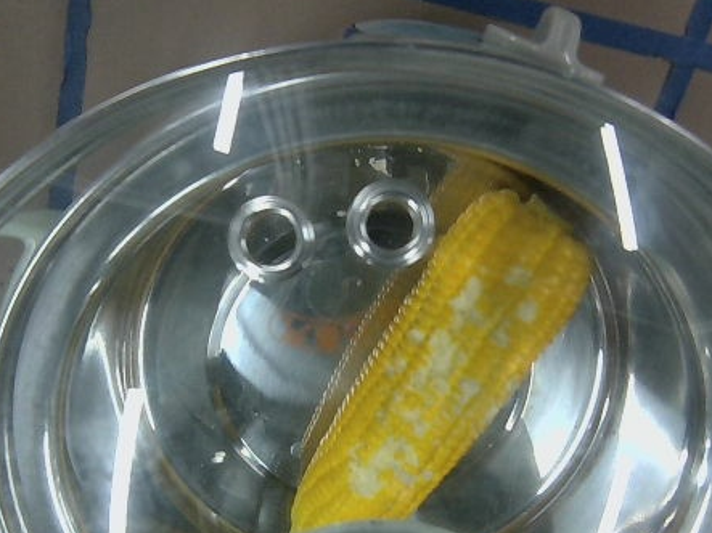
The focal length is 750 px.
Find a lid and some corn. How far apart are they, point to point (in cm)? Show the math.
Lid: pixel (18, 520), depth ≈ 22.9 cm
Corn: pixel (503, 280), depth ≈ 23.9 cm
Offset in the image plane ≈ 16.9 cm
Depth offset = 23.9 - 22.9 = 1.0 cm
Total distance = √(offset in the image plane² + depth offset²) = √(16.9² + 1.0²) = 16.9 cm
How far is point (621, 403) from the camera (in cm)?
28.3
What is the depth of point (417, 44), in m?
0.183
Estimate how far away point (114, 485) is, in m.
0.273
